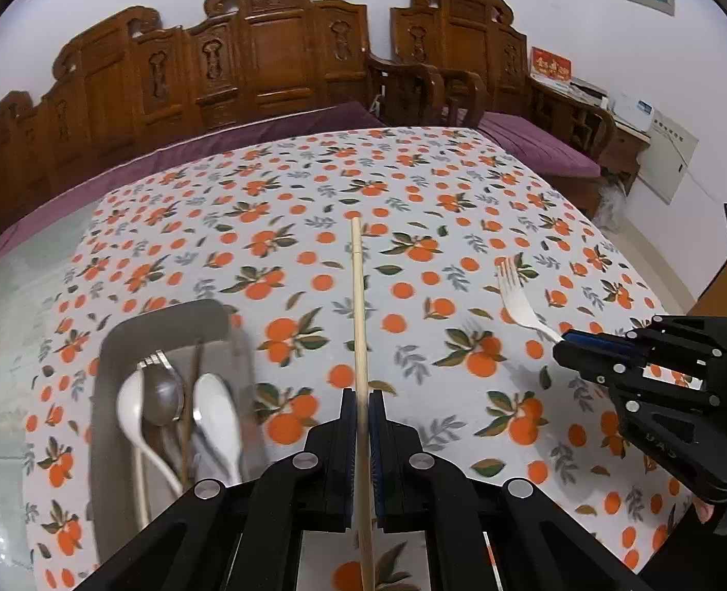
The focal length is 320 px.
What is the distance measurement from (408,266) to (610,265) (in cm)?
30.9

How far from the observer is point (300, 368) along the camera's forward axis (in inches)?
9.63

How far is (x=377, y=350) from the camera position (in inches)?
10.13

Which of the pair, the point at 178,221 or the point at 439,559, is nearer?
the point at 439,559

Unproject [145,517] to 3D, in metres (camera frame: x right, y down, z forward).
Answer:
(-0.162, 0.159, 0.147)

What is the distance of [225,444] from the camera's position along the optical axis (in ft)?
0.614

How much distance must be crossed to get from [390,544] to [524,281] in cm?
28.8

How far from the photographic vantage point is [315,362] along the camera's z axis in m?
0.249

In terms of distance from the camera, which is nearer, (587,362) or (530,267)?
(587,362)

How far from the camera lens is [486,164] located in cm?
51.7

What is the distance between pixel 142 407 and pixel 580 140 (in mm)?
1531

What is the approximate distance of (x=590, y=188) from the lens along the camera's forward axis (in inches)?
37.02

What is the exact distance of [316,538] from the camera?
0.159 meters

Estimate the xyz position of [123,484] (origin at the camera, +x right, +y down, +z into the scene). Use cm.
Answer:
(-17.9, 13.5, 15.1)

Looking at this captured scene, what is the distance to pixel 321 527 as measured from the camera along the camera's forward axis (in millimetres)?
63

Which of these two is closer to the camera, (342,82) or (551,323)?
(551,323)

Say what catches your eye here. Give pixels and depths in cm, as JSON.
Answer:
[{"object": "fork", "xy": [515, 299], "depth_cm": 18.9}, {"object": "grey metal utensil tray", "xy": [110, 464], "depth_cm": 14.8}, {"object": "pale wooden chopstick", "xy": [360, 309], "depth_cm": 15.2}]

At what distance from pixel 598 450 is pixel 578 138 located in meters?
1.338
